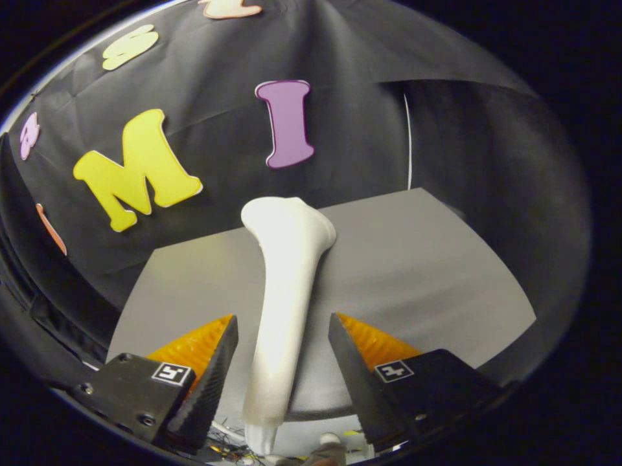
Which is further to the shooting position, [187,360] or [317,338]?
[317,338]

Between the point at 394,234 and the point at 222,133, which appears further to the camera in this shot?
the point at 222,133

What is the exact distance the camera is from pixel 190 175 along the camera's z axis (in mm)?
468

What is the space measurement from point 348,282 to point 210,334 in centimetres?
14.5

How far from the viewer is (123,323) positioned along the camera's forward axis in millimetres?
173

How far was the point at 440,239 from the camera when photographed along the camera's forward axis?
9.08 inches

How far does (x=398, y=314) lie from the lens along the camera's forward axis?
16.4 cm

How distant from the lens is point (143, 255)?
56.0 cm

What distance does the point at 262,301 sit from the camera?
7.77 inches

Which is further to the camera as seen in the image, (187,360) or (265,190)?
(265,190)

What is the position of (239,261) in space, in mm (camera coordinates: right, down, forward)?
(-92, 43, 256)

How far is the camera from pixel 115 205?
1.344 ft

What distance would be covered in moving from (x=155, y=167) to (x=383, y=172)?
0.654 metres

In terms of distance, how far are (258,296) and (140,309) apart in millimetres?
186

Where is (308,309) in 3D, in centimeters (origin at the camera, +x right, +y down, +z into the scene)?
(-0.1, 8.2, 18.5)

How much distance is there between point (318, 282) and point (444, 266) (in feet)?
0.474

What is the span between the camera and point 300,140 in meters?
0.517
